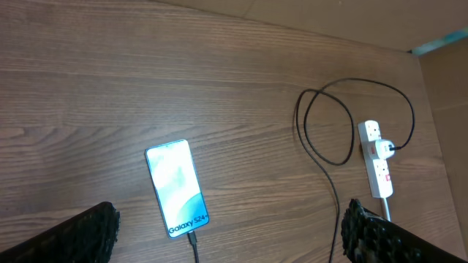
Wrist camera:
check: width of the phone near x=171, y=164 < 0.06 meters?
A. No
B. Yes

A

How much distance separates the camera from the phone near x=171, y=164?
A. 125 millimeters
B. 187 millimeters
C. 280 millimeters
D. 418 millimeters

D

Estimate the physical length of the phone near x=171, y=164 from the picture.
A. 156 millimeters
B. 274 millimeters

A

